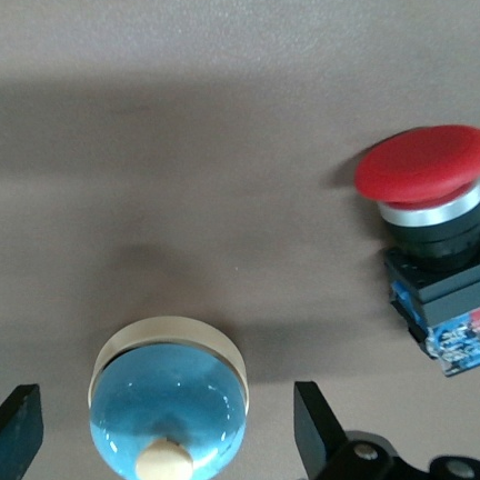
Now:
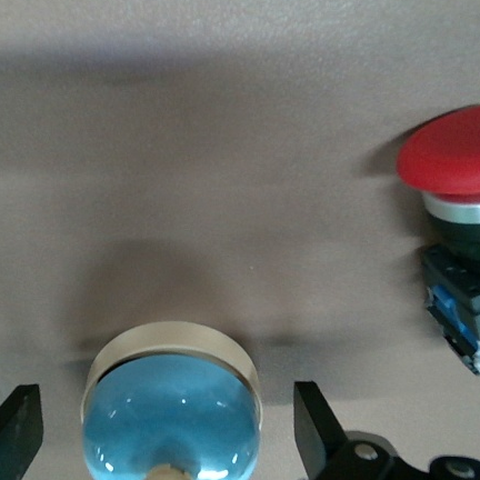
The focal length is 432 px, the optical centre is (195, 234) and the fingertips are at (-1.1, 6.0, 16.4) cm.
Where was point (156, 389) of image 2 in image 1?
[154, 374]
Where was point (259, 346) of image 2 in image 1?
[245, 336]
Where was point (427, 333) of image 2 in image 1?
[393, 326]
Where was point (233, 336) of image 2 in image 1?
[222, 328]
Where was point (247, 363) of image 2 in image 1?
[234, 352]
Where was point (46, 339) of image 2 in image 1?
[58, 332]
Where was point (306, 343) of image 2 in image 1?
[286, 335]
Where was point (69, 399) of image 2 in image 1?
[78, 386]
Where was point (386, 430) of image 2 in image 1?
[361, 413]
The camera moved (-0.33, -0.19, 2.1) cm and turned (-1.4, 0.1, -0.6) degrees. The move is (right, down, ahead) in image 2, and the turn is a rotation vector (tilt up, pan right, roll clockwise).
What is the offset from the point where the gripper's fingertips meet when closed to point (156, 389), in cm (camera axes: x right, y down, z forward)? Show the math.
Same point in image 1: (154, 374)
Lens distortion: small
Without the rotation = (154, 374) rotated by (1.4, -0.1, 0.6) degrees = (152, 362)
Disparity in y = 362 - 389 = -27 px
Pixels from centre = 362 - 234 = 128 px
Depth = (focal length · move down - pixels from centre · move ahead) / disparity = (432 · (-0.19) - 128 · 2.1) / (-27) = (-82.08 - 268.8) / (-27) = -350.88 / (-27) = 13.0 cm
Right of the camera = (x - centre x) · depth / focal length = (156 - 195) · 13.0 / 432 = -1.2 cm
Down from the camera = (y - centre y) · depth / focal length = (389 - 234) · 13.0 / 432 = 4.7 cm
From the fingertips = (right, down, depth) - fingertips = (-1.2, 4.7, 13.0) - (-1.1, 6.0, 16.4) = (-0.1, -1.3, -3.4) cm
Between the fingers? maybe
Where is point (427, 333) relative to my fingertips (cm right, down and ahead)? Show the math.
Same point in image 1: (393, 326)
Lens distortion: small
Without the rotation = (393, 326) rotated by (1.4, -0.1, 0.6) degrees = (390, 317)
Disparity in x = 390 - 427 = -37 px
Pixels from centre = 390 - 195 = 195 px
Depth = (focal length · move right - pixels from centre · move ahead) / disparity = (432 · (-0.33) - 195 · 2.1) / (-37) = (-142.56 - 409.5) / (-37) = -552.06 / (-37) = 14.9 cm
Right of the camera = (x - centre x) · depth / focal length = (427 - 195) · 14.9 / 432 = 8.0 cm
Down from the camera = (y - centre y) · depth / focal length = (333 - 234) · 14.9 / 432 = 3.4 cm
From the fingertips = (right, down, depth) - fingertips = (8.0, 3.4, 14.9) - (-1.1, 6.0, 16.4) = (9.1, -2.6, -1.5) cm
Between the fingers? no
